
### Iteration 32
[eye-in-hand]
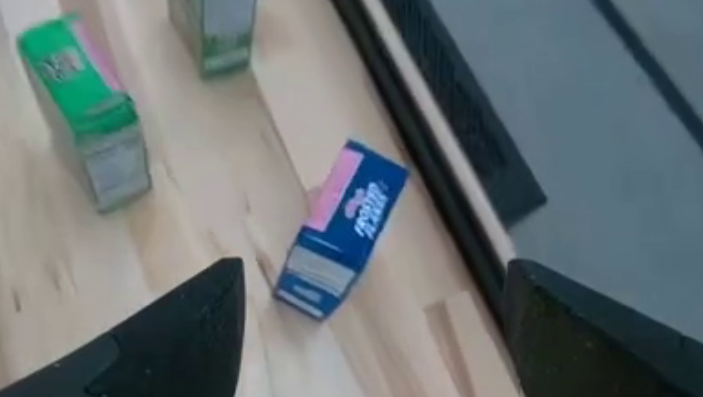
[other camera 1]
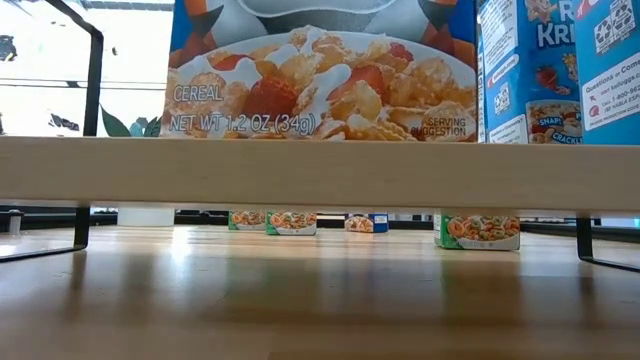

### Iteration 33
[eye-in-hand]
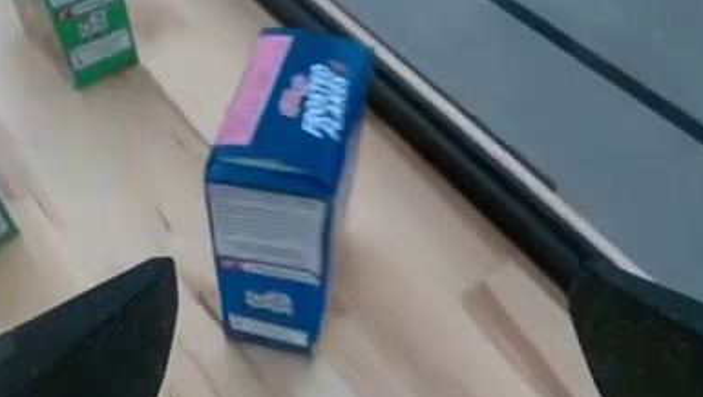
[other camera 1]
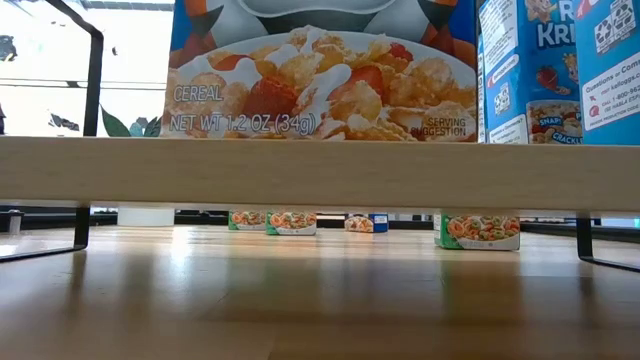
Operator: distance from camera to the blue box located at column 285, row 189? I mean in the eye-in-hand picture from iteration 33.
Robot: 7.0 inches
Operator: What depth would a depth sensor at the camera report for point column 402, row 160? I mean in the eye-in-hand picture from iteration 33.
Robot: 13.6 inches
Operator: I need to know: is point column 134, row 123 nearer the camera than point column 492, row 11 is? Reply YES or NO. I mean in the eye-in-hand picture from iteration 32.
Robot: YES
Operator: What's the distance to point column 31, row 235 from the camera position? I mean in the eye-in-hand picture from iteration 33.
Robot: 11.3 inches
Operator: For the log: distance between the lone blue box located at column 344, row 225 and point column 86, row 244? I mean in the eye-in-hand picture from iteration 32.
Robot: 8.0 inches
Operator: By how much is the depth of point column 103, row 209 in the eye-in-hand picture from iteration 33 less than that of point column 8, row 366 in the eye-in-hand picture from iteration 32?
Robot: 2.5 inches
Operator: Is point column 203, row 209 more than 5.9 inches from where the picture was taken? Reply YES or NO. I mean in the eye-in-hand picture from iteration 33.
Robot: YES
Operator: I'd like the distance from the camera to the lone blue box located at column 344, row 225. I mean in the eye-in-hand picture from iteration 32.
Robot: 12.6 inches
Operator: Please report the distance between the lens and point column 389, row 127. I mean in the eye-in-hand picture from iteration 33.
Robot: 14.2 inches
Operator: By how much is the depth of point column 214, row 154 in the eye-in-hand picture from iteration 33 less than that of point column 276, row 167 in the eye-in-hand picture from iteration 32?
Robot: 11.4 inches
